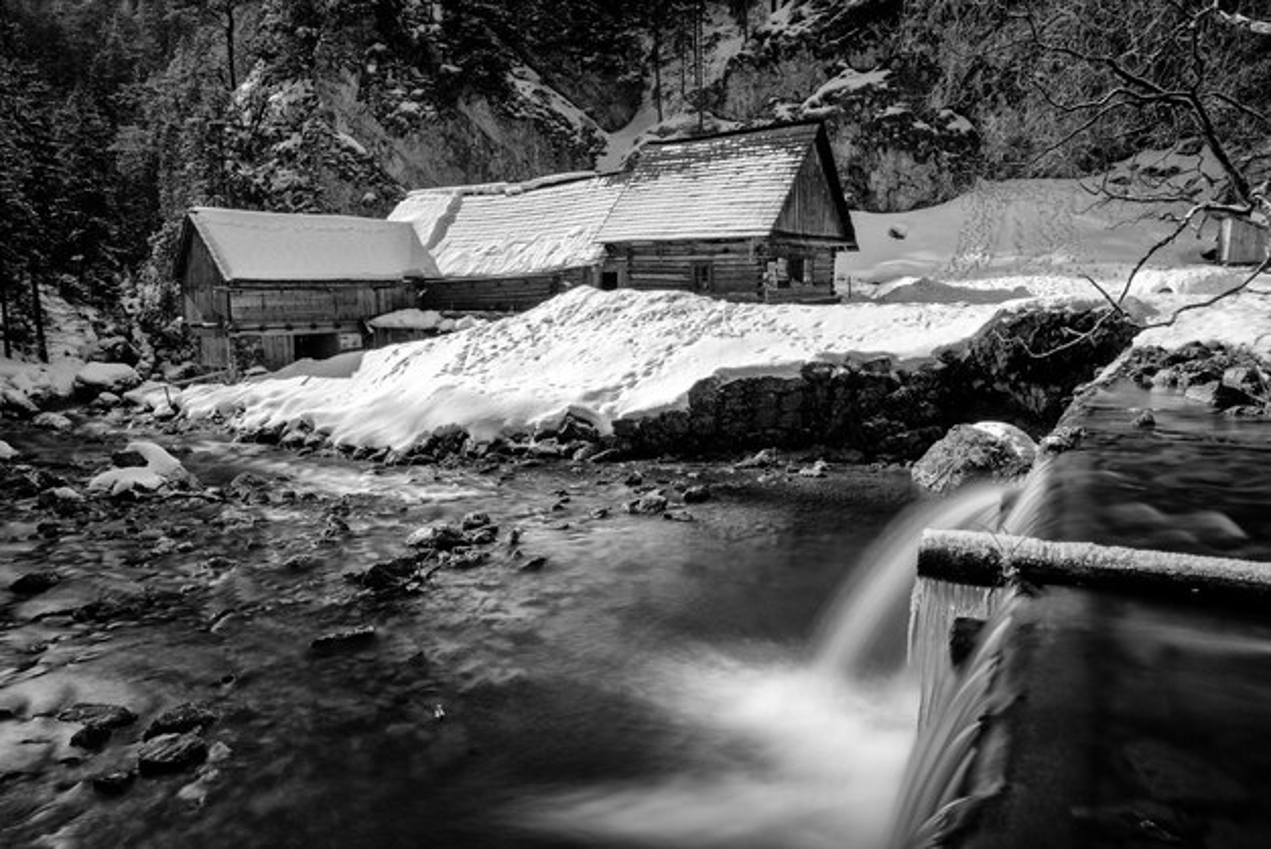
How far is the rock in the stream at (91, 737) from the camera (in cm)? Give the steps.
Endpoints: (70, 737), (110, 737)
Physical size ≈ 35.1 cm
Apparent size = 110 − 70 = 40 px
Focal length ≈ 740 px
Depth = focal length × physical size ÷ apparent size = 740 × 35.1 ÷ 40 = 649.4 cm
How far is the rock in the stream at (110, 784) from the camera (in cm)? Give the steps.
Endpoints: (91, 787), (137, 776)
Physical size ≈ 37.6 cm
Apparent size = √((137 − 91)² + (787 − 776)²) = 47 px
Depth = focal length × physical size ÷ apparent size = 740 × 37.6 ÷ 47 = 592.0 cm
